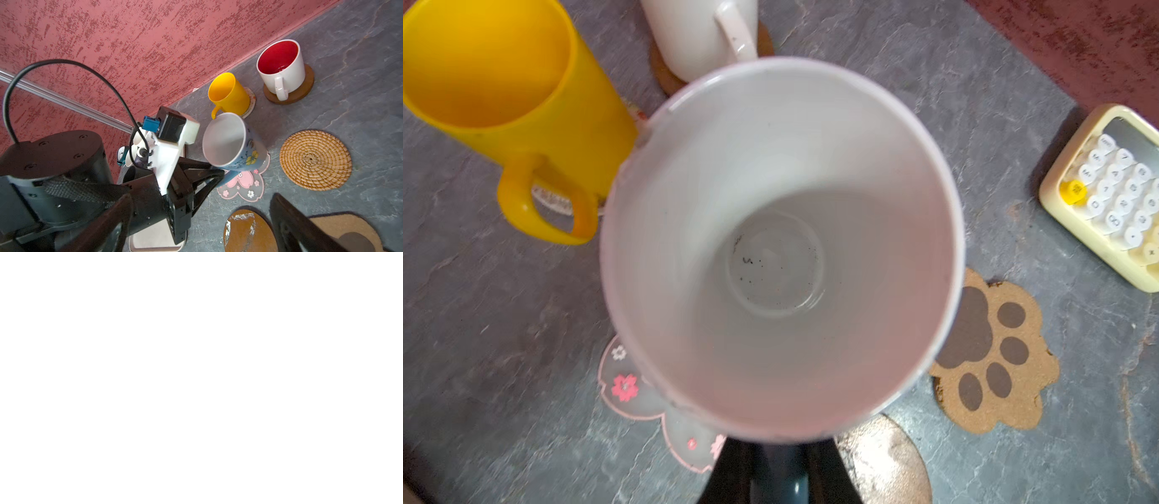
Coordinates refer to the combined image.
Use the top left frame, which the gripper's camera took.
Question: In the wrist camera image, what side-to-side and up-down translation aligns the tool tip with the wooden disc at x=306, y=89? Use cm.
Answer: Right 24.3 cm and up 0.7 cm.

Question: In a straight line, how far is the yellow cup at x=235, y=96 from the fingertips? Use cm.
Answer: 28.7 cm.

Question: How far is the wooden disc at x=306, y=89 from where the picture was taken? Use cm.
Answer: 31.5 cm.

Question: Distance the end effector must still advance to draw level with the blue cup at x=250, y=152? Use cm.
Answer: 9.3 cm.

